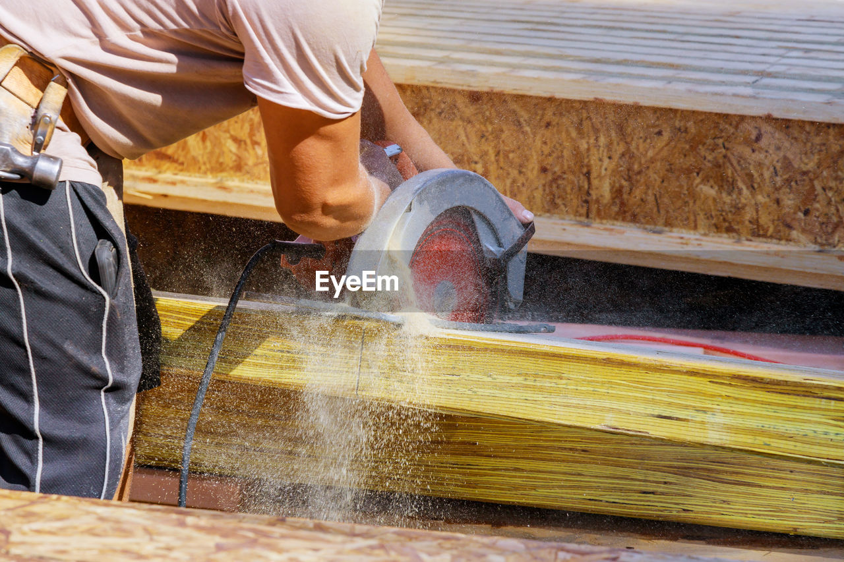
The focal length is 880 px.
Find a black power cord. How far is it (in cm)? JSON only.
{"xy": [211, 361], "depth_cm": 94.3}
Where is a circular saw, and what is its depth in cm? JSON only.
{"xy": [443, 250], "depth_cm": 112.8}
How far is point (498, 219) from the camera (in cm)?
118.3
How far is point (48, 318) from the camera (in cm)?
81.2
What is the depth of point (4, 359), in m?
0.815
